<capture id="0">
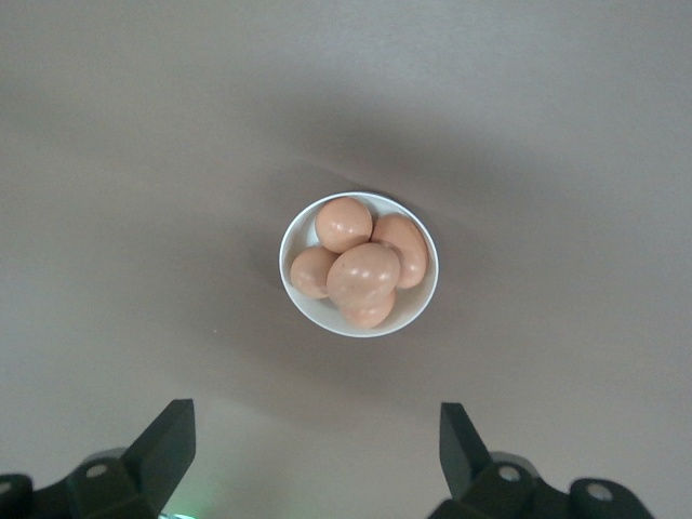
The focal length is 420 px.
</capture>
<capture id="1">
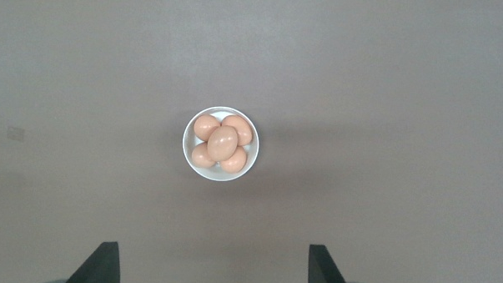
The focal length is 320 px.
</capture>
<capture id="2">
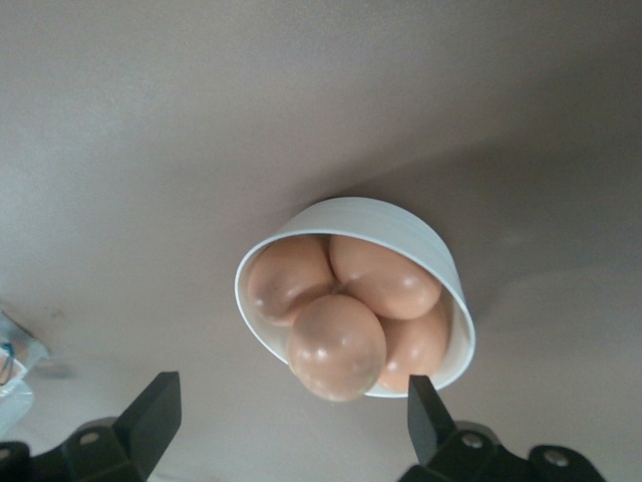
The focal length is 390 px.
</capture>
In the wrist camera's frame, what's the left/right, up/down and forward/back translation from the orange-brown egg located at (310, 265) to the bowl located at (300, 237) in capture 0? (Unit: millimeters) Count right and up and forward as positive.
[-8, 22, 8]
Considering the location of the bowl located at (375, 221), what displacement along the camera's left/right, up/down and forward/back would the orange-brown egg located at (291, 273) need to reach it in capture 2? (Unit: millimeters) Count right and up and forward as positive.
[37, 24, -17]
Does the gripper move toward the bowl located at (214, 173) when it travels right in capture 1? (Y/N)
N
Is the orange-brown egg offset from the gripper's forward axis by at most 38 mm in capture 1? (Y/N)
Y
